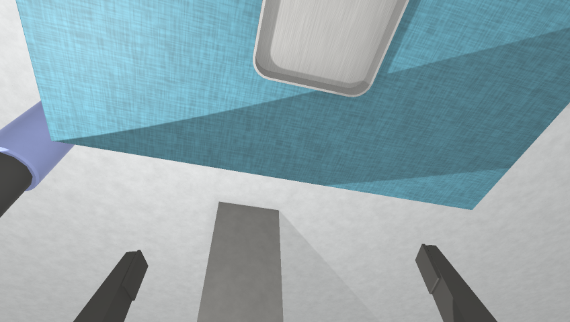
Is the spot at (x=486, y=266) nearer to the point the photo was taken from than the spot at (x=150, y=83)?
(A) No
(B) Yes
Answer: A
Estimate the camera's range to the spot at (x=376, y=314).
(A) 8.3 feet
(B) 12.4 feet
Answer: A
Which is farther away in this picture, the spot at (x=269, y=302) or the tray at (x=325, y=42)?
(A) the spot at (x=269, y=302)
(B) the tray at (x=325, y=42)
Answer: A
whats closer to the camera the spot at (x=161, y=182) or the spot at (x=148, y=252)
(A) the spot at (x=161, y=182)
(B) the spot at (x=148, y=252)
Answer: A
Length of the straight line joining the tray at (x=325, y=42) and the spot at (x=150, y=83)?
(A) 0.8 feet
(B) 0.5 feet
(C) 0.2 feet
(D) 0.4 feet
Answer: A
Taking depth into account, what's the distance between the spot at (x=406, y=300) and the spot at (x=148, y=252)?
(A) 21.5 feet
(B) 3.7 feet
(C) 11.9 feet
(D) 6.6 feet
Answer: D
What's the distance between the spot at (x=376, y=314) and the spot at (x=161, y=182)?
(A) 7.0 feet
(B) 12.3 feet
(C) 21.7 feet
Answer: A
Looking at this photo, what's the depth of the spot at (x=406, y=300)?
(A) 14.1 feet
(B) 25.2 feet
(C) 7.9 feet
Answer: C
